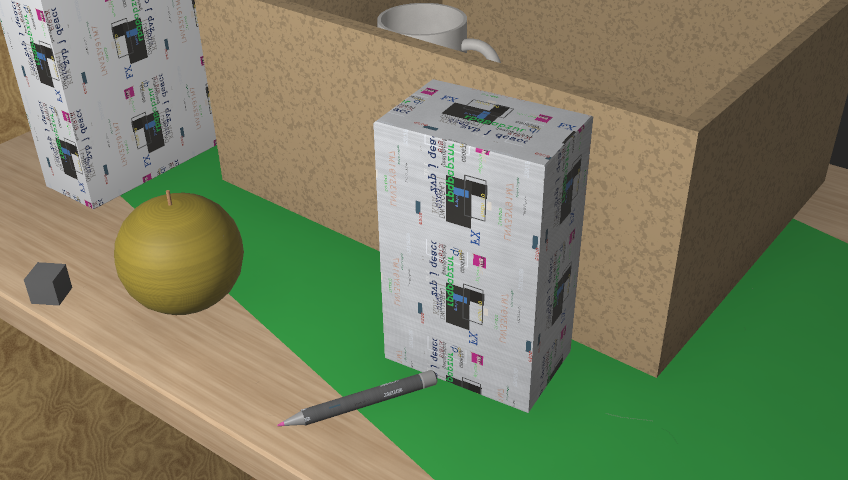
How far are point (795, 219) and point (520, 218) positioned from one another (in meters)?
0.338

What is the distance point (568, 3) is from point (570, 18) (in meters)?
0.014

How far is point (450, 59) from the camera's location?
56.4 centimetres

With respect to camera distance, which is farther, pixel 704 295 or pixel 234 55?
pixel 234 55

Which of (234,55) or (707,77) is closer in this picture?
(234,55)

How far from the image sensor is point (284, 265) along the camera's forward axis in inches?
26.77

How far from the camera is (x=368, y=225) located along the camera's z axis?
68.8cm

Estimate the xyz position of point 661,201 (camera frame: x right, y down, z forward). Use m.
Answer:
(0.131, -0.021, 0.514)

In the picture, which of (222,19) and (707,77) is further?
(707,77)

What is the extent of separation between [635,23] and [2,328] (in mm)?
791

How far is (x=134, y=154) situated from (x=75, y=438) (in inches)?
24.83

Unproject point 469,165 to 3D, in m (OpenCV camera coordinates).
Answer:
(0.023, -0.038, 0.481)

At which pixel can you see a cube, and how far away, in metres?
(48, 283), 0.634 metres

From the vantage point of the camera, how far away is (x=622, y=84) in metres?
0.835

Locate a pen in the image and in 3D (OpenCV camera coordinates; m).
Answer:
[362, 399], at (-0.036, 0.094, 0.552)

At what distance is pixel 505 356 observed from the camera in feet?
1.762

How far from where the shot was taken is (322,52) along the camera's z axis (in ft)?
2.079

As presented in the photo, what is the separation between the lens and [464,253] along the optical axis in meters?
0.513

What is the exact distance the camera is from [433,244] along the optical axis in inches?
20.55
